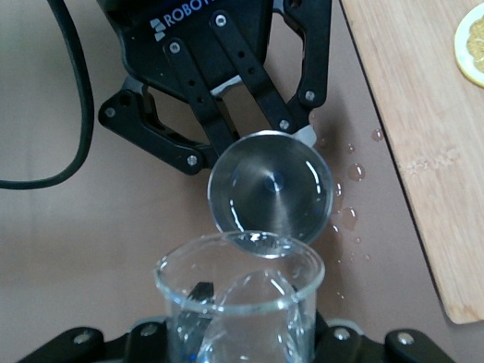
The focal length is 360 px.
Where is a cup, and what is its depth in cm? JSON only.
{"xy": [238, 289], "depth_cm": 15.0}
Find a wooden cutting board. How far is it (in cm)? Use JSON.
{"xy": [480, 153], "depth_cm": 20.7}
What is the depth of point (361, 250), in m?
0.238
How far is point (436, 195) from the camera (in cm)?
21.1
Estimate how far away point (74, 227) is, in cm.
33.3
